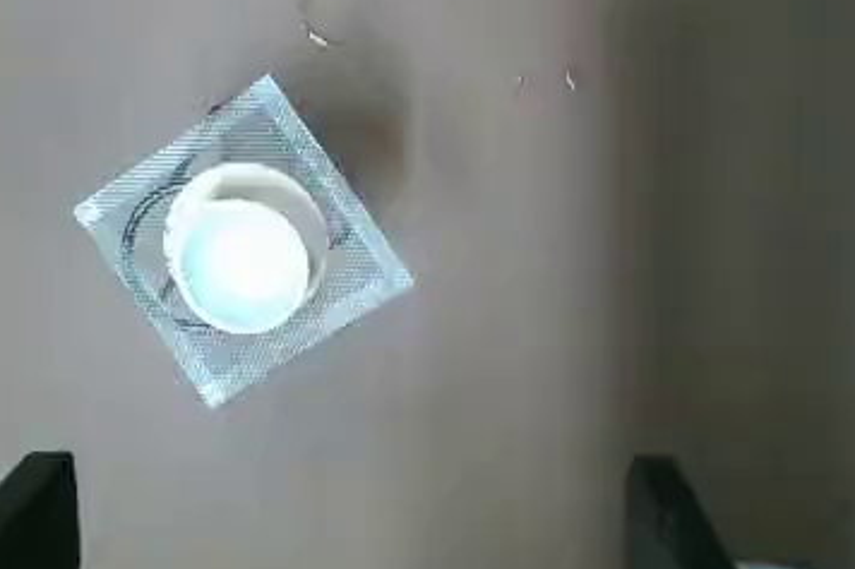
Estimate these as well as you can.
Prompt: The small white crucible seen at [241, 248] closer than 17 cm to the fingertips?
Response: nope

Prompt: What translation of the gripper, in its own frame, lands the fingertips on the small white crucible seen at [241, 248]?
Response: left 7.7 cm, down 2.6 cm and forward 29.0 cm

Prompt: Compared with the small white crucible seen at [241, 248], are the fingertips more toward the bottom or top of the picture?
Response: bottom

